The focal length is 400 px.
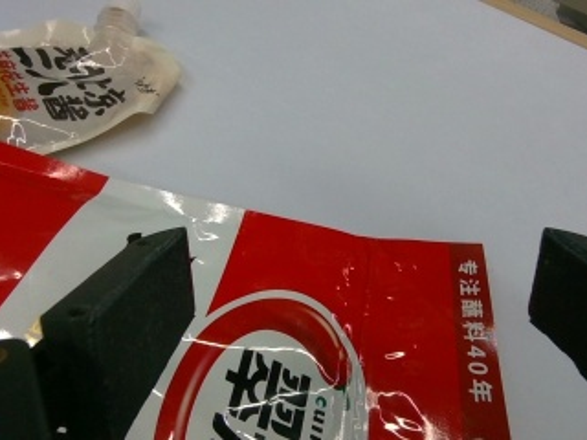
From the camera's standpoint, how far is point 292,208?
0.178 metres

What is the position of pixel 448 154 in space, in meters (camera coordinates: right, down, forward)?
(0.084, -0.035, 0.210)

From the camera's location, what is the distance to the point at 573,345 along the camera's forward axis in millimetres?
78

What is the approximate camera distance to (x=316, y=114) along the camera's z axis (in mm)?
219

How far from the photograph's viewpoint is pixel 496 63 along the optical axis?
0.275 m

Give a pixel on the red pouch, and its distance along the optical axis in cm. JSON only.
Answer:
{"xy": [325, 294], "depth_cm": 15.0}

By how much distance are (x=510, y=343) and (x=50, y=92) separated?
227 millimetres

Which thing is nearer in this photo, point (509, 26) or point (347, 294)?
point (347, 294)

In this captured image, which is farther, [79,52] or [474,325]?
[79,52]

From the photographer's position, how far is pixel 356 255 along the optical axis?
162 millimetres

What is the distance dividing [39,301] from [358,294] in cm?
10.5

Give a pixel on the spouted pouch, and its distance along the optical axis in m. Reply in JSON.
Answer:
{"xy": [41, 83], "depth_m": 0.194}

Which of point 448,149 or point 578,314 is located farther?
point 448,149

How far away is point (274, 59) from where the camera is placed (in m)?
0.246

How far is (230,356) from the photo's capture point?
13.4cm

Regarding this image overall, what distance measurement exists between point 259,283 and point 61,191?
8.3 centimetres

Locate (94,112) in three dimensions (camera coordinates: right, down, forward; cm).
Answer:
(-9.3, -5.1, 19.5)

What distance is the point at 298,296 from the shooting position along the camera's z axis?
0.149 m

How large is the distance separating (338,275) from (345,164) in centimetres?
6.6
